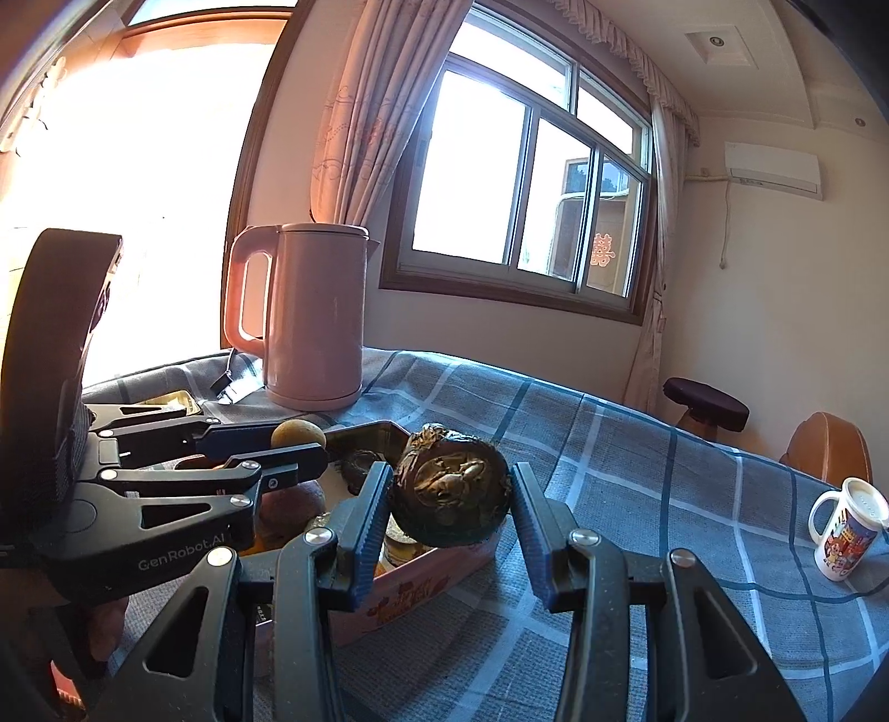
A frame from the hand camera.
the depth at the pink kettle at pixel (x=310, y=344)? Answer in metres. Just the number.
0.388
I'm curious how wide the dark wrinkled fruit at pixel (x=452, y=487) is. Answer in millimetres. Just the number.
40
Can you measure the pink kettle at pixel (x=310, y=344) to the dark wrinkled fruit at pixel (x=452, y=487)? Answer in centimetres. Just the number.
34.2
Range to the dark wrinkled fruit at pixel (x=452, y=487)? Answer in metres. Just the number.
0.101
